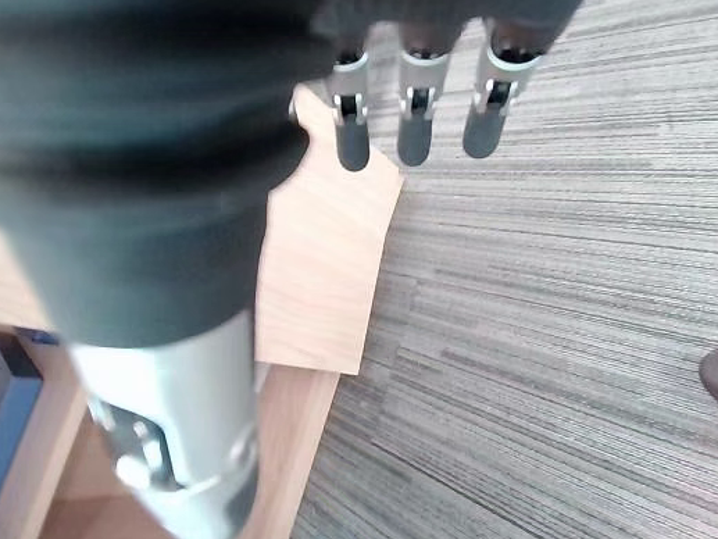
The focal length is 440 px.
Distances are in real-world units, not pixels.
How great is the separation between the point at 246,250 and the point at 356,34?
44 mm

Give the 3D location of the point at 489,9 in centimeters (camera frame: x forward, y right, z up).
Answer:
(7.7, 2.2, 4.4)

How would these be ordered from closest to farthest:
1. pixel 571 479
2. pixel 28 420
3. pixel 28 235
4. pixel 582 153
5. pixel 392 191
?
pixel 28 235 → pixel 28 420 → pixel 571 479 → pixel 582 153 → pixel 392 191

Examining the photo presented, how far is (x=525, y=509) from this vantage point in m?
0.555

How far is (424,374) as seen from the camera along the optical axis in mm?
679

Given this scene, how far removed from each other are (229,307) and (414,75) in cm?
11.0

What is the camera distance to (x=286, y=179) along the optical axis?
0.228ft

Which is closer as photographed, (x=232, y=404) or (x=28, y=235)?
(x=28, y=235)

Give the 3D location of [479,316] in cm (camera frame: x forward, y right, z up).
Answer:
(65.8, 17.8, -6.9)

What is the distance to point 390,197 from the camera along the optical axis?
0.782 m

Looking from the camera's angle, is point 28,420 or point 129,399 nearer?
point 129,399

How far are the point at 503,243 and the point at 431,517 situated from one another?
15.96 inches

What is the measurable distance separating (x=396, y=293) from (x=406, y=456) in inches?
10.03

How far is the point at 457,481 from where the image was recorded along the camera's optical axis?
61.0cm

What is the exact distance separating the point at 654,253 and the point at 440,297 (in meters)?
0.277

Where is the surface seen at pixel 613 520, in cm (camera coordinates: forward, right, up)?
(50.4, 28.4, -28.2)

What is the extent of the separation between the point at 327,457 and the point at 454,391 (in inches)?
10.00

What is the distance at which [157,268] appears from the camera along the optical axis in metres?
0.062

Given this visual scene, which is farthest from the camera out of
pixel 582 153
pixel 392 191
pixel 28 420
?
pixel 392 191

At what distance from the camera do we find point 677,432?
1.636 ft

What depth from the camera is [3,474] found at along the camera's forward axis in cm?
45.4

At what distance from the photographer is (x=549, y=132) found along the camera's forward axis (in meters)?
0.683

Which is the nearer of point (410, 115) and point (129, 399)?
point (129, 399)
